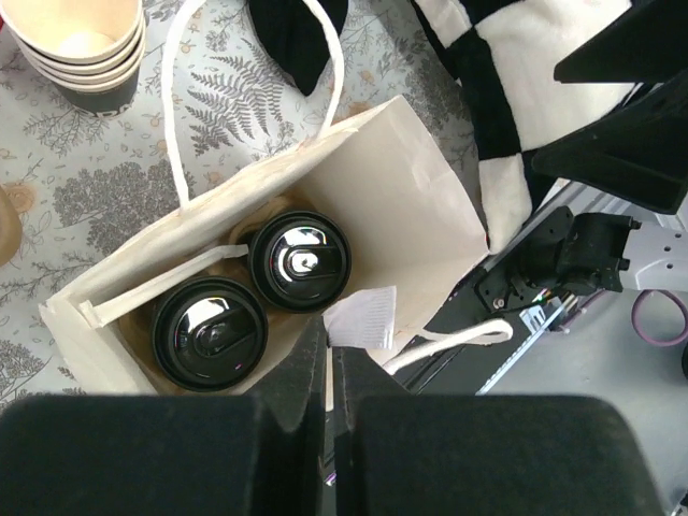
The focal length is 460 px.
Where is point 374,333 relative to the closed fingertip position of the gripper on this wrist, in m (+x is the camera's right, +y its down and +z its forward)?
(0.012, 0.000, -0.025)

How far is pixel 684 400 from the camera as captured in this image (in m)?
0.74

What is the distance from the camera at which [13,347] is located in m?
0.41

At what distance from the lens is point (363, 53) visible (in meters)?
0.57

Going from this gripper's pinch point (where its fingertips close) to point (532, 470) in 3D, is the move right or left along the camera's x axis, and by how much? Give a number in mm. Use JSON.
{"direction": "right", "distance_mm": 16}

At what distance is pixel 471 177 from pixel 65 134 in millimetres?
471

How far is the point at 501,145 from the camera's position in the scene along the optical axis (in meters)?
0.52

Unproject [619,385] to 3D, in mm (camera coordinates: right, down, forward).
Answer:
(412, 190, 686)

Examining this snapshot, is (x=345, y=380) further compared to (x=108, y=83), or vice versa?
(x=108, y=83)

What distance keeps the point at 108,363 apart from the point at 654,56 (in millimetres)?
366

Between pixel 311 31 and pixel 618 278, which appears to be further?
pixel 311 31

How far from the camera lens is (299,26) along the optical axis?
1.718ft

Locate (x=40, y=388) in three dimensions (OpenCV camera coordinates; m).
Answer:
(-0.280, 0.120, 0.418)

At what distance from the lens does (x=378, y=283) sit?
389 mm

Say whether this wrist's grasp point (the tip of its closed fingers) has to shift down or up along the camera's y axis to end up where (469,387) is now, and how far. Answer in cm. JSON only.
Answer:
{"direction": "down", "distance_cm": 14.4}

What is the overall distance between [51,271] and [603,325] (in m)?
0.71

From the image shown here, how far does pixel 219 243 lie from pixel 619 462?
1.449ft

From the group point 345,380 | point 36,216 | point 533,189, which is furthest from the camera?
point 533,189

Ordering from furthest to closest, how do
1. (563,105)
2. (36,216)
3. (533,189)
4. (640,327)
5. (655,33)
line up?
1. (640,327)
2. (533,189)
3. (563,105)
4. (36,216)
5. (655,33)

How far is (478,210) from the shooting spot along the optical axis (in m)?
0.61

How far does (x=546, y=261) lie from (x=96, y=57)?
0.52m

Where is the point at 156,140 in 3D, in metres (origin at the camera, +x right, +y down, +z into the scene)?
(-0.192, -0.121, 0.472)

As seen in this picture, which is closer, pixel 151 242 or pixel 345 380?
pixel 345 380

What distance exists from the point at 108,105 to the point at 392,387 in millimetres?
426

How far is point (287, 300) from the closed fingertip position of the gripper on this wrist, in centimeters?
23.5

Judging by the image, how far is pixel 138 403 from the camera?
34 millimetres

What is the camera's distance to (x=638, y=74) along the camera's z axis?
303 mm
